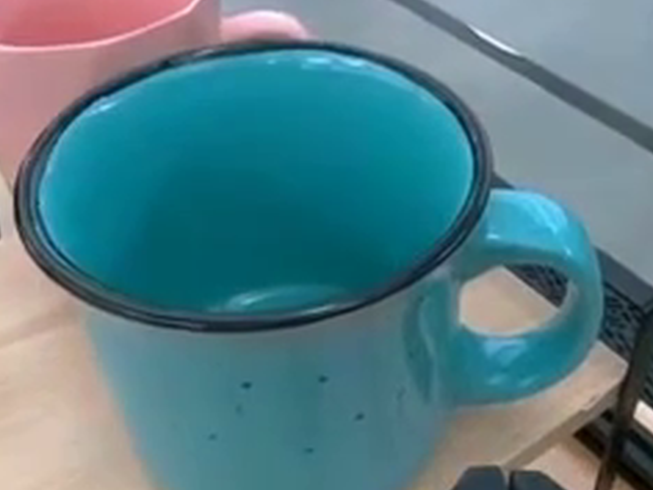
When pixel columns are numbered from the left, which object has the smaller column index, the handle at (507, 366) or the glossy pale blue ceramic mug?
the glossy pale blue ceramic mug
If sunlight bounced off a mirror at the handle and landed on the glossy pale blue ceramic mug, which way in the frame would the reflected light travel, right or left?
left
